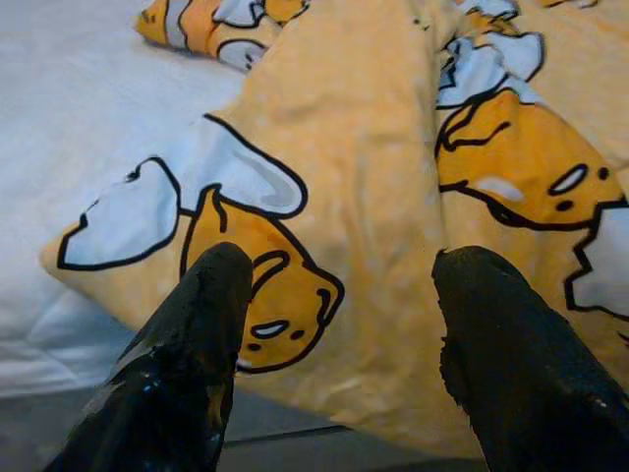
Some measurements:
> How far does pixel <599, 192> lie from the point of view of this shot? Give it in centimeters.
It's roughly 27.6 centimeters from the lens.
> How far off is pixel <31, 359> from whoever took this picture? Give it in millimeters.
Around 349 millimeters.
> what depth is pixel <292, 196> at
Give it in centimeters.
Depth: 31.9 centimeters.
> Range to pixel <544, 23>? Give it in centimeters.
Roughly 47.1 centimeters from the viewpoint.
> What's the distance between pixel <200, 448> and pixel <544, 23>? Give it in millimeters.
Roughly 577 millimeters in a straight line.
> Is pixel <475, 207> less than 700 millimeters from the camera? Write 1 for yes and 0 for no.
1
